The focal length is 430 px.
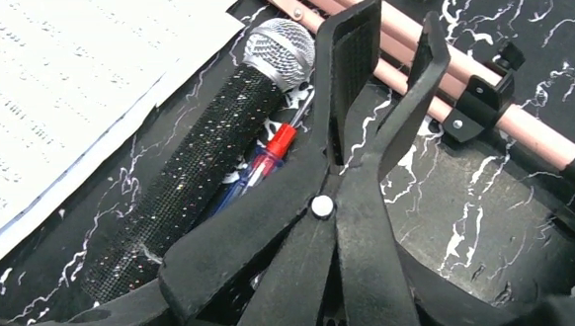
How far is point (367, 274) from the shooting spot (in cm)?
8.0

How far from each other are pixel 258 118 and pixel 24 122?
199mm

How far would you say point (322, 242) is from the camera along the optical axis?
3.36 inches

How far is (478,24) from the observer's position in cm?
34.0

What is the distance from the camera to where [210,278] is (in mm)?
84

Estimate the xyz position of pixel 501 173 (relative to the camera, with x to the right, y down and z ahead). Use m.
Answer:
(0.155, 0.007, 0.296)

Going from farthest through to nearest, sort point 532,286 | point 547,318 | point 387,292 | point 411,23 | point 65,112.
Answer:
point 65,112
point 411,23
point 532,286
point 387,292
point 547,318

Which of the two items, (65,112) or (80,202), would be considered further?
(65,112)

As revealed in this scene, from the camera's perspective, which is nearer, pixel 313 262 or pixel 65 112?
pixel 313 262

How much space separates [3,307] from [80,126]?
14.2 centimetres

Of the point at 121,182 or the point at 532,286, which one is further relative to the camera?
the point at 121,182

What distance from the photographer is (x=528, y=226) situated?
0.280 meters

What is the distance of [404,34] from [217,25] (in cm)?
15.9

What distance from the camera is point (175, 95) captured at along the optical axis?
0.358 m

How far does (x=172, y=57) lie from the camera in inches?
14.45

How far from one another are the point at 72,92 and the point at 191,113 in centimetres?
10.3

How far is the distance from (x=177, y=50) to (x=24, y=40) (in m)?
0.140

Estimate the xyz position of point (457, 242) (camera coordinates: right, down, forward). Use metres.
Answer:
(0.118, 0.055, 0.284)

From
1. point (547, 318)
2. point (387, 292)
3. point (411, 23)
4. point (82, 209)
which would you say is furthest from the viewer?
point (82, 209)

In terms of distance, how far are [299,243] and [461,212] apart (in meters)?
0.239

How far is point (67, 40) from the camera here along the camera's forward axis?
0.391 m

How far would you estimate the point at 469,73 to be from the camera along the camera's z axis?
0.275 metres

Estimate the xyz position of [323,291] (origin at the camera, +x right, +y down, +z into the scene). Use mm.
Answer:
(7, 25, 81)
